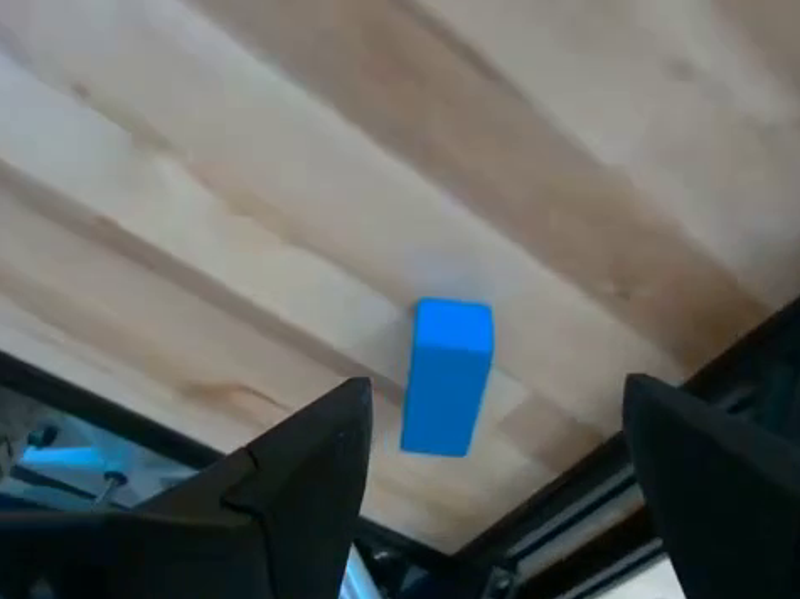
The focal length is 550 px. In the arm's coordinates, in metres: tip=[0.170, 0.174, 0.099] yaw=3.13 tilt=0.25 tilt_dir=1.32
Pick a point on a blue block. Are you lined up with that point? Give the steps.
Blue block: pixel (453, 322)
Where the gripper would land: (499, 185)
Gap right in the image ≈ -0.015 m
Gap up in the image ≈ -0.051 m
Image right, in the arm's axes = (cos(yaw), sin(yaw)) = (cos(3.13), sin(3.13)) = (-1.000, 0.012)
Image up, in the arm's axes = (-sin(yaw), cos(yaw)) = (-0.012, -1.000)
Move = gap right × image right + gap up × image up = -0.015 × (-1.000, 0.012) + (-0.051) × (-0.012, -1.000) = (0.016, 0.051) m
New position = tip + move = (0.170, 0.174) + (0.016, 0.051) = (0.186, 0.225) m
Distance to move = √(0.016² + 0.051²) = 0.053 m
Lined up (within 0.02 m)? 0.053 ≥ 0.02, so no
